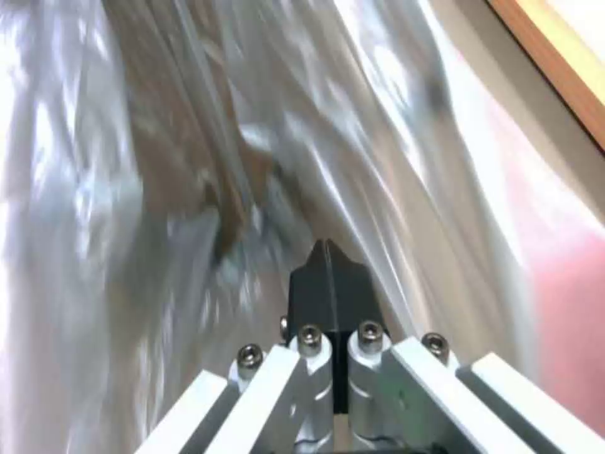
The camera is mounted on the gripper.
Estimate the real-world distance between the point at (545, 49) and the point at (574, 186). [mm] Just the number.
76
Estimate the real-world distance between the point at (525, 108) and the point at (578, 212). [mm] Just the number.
71
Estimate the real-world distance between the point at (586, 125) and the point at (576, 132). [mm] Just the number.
15
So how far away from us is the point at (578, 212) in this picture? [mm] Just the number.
212
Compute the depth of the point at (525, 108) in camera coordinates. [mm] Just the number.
242
